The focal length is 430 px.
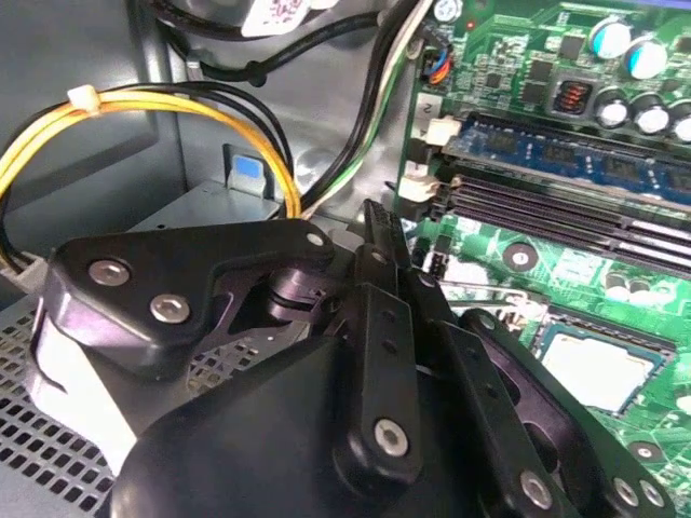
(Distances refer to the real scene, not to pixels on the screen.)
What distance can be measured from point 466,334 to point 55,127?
11.0 centimetres

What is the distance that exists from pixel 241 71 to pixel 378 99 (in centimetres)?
6.2

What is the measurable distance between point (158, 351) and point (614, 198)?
0.133 metres

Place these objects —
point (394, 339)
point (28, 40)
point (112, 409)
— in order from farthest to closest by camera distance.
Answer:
point (28, 40), point (394, 339), point (112, 409)

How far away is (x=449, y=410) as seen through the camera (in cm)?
8.4

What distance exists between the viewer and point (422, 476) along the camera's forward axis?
2.65 inches

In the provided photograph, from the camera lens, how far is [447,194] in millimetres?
139

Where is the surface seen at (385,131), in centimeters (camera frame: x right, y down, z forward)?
(1.5, -4.6, 15.7)

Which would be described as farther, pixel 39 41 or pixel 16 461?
pixel 39 41

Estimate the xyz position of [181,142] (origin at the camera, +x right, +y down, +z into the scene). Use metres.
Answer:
(-0.076, -0.053, 0.200)

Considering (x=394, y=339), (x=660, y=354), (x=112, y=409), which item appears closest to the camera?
(x=112, y=409)

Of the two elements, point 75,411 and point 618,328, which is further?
point 618,328

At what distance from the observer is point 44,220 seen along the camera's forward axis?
0.152 meters

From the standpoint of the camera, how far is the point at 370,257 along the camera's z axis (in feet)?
0.396

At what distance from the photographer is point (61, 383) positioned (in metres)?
0.075

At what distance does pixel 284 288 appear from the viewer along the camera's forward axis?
110mm

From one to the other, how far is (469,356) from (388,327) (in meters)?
0.020

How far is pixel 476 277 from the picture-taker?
16.6cm

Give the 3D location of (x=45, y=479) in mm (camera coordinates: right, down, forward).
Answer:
(-66, 49, 93)

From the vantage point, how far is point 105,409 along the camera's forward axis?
0.215 ft

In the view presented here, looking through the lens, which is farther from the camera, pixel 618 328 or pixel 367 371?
pixel 618 328

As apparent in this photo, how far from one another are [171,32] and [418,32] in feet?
0.341

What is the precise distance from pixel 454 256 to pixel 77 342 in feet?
0.425
